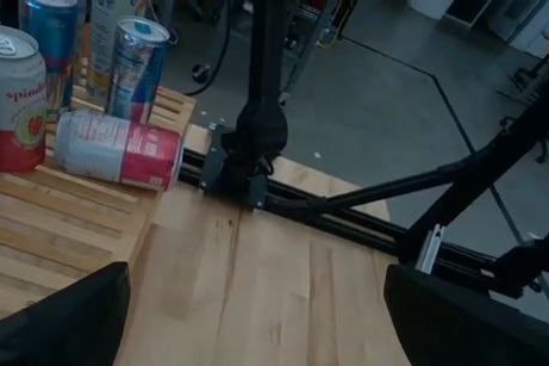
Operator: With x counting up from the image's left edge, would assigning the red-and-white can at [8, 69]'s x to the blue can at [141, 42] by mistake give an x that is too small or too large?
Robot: Too small.
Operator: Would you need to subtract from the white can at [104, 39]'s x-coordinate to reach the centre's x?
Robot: No.
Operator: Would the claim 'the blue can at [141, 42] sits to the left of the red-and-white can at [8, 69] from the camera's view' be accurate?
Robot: No.
